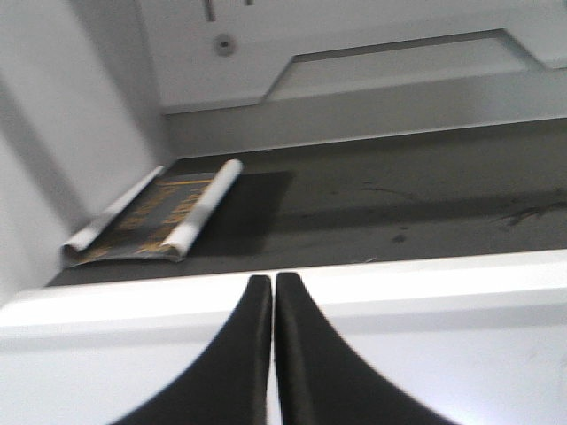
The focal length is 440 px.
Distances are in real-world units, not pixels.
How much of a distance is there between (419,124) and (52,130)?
34.52 inches

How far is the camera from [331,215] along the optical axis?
0.70m

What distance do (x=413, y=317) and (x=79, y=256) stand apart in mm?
464

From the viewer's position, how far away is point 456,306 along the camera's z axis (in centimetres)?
44.7

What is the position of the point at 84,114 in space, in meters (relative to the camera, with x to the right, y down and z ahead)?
(-0.328, -0.137, 0.769)

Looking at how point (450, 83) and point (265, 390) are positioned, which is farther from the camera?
point (450, 83)

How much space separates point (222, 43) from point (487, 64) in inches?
25.99

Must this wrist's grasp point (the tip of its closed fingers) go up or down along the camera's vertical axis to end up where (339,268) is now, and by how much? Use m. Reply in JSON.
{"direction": "down", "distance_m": 0.056}

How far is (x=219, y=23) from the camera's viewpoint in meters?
1.09

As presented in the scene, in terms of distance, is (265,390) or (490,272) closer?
(265,390)

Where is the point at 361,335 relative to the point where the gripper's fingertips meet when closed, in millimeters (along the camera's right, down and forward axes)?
(95, 123, 353)

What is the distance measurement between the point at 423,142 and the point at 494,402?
26.99 inches

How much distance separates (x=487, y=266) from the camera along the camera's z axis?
0.47 m

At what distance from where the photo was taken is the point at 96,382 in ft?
1.70

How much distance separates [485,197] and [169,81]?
0.81m

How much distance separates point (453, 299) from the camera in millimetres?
443

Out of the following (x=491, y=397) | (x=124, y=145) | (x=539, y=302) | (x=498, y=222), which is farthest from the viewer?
(x=124, y=145)

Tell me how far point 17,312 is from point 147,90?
27.60 inches

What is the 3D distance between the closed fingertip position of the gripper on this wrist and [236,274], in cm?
40.5

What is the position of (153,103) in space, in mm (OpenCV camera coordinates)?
(-302, -229, 1116)

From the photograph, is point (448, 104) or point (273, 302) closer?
point (273, 302)

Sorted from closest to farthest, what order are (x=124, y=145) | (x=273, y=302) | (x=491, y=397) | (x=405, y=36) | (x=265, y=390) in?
1. (x=265, y=390)
2. (x=273, y=302)
3. (x=491, y=397)
4. (x=124, y=145)
5. (x=405, y=36)

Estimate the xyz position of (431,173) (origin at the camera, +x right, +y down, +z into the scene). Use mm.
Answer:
(302, -37, 840)

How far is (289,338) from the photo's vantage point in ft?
0.28

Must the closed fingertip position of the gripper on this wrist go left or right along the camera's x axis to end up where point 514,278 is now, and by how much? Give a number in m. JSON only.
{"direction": "right", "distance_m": 0.244}

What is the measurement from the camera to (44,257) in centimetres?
60.6

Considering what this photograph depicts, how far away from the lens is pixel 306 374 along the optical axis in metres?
0.07
